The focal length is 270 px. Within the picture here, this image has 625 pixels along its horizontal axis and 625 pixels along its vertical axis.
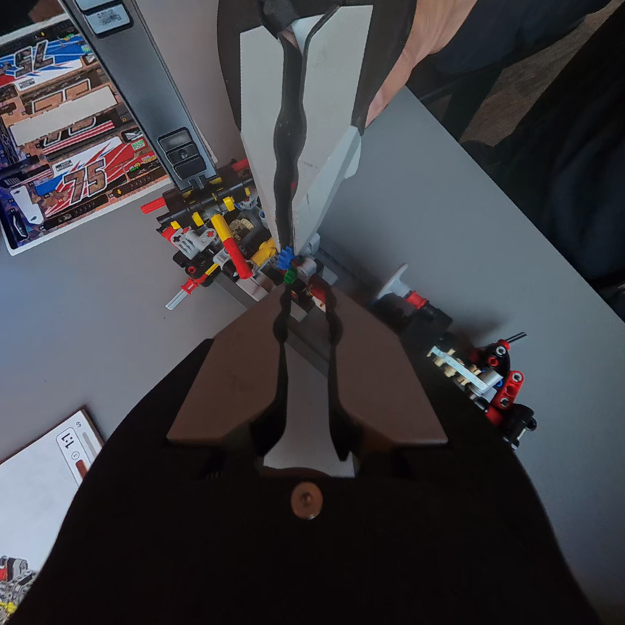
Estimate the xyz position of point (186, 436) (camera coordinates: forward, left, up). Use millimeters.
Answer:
(64, 30, -30)

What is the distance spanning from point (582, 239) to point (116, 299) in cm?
35.0

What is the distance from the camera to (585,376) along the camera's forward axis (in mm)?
179

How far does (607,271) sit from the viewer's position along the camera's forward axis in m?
0.203

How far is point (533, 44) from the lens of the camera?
252 millimetres

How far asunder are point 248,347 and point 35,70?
0.328 m

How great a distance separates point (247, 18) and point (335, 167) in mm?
78

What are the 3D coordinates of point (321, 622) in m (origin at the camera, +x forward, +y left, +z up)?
(0.037, -0.001, -0.043)

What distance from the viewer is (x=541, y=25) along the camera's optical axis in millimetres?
226

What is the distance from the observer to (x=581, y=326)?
186 mm

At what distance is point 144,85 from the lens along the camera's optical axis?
113mm

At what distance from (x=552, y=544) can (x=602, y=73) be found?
1.126 feet

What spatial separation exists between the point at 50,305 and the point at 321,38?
0.735 ft

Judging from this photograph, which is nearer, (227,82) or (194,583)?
(194,583)

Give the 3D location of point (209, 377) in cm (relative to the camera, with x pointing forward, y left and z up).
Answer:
(7.9, 3.1, -1.9)

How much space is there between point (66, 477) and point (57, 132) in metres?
0.253

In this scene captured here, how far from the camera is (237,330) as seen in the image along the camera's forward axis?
9.8 centimetres

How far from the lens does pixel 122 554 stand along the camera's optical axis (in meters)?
0.043

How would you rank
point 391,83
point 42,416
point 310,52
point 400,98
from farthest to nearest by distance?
point 400,98
point 42,416
point 391,83
point 310,52

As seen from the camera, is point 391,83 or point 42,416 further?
point 42,416

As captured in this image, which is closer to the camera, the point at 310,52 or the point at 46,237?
the point at 310,52

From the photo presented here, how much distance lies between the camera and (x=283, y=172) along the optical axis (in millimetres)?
139

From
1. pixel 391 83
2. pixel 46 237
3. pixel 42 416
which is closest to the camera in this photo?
pixel 391 83
